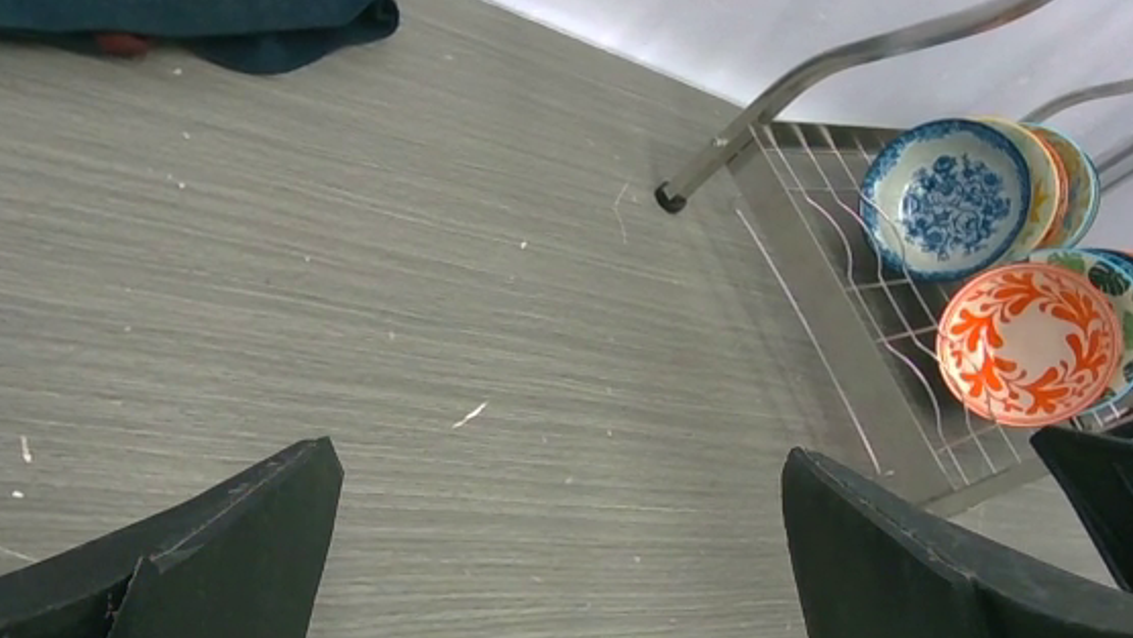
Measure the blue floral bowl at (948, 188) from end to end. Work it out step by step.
Actual size ≈ 11.8 cm
Endpoints: (911, 129), (982, 269)
Size in the image = √((982 − 911)² + (269 − 129)²) = 157 px
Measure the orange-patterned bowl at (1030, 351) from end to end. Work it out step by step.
Actual size ≈ 11.4 cm
Endpoints: (1029, 263), (1029, 427)
Size in the image = 427 − 263 = 164 px
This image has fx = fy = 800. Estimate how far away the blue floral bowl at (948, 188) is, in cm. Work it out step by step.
Distance = focal length × actual size ÷ size in the image = 800 × 11.8 ÷ 157 = 60.1 cm
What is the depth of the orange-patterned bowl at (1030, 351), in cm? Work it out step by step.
Distance = focal length × actual size ÷ size in the image = 800 × 11.4 ÷ 164 = 55.6 cm
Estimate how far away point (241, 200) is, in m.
0.39
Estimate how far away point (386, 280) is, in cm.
41.2
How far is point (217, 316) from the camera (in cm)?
35.6
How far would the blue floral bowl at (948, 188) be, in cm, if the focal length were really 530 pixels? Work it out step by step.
Distance = focal length × actual size ÷ size in the image = 530 × 11.8 ÷ 157 = 39.8 cm
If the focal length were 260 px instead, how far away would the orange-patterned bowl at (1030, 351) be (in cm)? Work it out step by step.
Distance = focal length × actual size ÷ size in the image = 260 × 11.4 ÷ 164 = 18.1 cm
